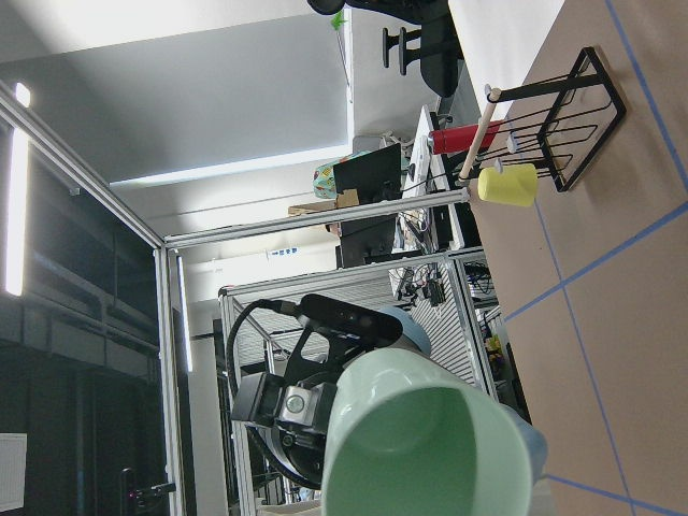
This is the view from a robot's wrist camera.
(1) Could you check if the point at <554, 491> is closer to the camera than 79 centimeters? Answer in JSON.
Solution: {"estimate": false}
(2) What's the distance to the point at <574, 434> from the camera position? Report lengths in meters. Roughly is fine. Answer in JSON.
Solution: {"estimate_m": 1.06}
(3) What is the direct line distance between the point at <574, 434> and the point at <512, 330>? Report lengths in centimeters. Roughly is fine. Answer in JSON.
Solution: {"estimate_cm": 33}
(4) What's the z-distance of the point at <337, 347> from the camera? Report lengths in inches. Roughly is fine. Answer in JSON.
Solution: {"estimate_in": 16}
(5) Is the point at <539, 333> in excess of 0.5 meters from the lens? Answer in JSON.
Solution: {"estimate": true}
